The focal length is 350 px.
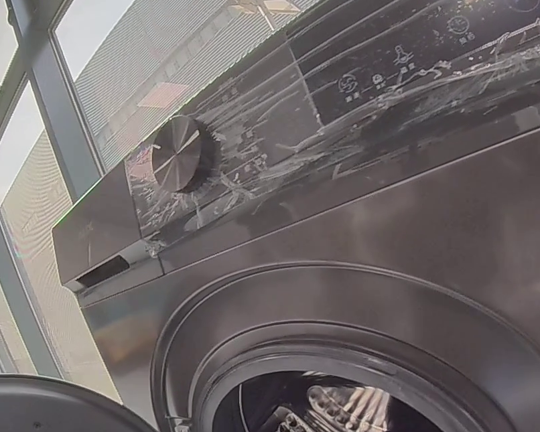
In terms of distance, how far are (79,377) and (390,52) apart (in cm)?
236.9

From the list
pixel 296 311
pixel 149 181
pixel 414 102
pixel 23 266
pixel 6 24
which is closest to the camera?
pixel 414 102

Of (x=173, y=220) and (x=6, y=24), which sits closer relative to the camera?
(x=173, y=220)

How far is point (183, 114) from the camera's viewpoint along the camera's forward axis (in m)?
0.261

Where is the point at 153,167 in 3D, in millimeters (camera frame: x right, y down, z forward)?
(-92, -41, 272)

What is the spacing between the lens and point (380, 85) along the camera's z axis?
0.189 meters

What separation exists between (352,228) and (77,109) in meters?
1.508

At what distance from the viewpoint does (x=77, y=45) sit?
1.314 m

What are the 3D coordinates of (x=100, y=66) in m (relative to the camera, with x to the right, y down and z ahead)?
(-0.650, -0.627, 1.260)

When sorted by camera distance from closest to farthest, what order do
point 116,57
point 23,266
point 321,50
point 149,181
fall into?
point 321,50, point 149,181, point 116,57, point 23,266

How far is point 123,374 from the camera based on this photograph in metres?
0.388

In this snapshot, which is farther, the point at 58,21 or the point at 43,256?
the point at 43,256

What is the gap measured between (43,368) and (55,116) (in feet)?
6.118

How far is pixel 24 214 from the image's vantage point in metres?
1.840

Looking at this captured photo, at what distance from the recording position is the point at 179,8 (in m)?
1.023

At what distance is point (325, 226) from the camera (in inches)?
8.82

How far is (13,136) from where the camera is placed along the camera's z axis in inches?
68.41

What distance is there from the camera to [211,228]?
0.266 metres

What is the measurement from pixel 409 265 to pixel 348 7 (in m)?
0.155

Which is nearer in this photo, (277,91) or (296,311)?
(277,91)

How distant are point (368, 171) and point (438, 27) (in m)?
0.087

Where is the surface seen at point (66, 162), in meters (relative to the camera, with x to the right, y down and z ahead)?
(-0.798, -0.240, 1.248)

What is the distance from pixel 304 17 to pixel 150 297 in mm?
274
